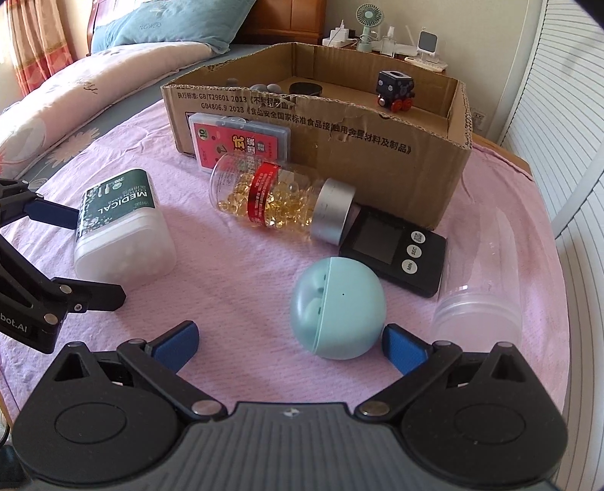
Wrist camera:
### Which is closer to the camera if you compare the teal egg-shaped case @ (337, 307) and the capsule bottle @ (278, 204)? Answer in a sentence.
Of the teal egg-shaped case @ (337, 307) and the capsule bottle @ (278, 204), the lower depth value goes to the teal egg-shaped case.

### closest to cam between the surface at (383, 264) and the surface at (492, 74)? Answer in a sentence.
In the comparison between the surface at (383, 264) and the surface at (492, 74), the closer to the camera is the surface at (383, 264).

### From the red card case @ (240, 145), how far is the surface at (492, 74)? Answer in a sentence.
The direct distance between the red card case @ (240, 145) and the surface at (492, 74) works out to 124.8 centimeters.

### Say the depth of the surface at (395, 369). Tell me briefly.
The surface at (395, 369) is at a depth of 13.6 centimeters.

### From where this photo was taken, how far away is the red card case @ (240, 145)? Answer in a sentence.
From where the picture was taken, the red card case @ (240, 145) is about 20.2 centimeters away.

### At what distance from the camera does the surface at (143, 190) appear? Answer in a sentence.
The camera is separated from the surface at (143, 190) by 16.3 centimeters.

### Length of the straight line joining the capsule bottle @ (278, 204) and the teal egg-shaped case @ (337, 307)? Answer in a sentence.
A straight line from the capsule bottle @ (278, 204) to the teal egg-shaped case @ (337, 307) would be 7.3 centimeters long.

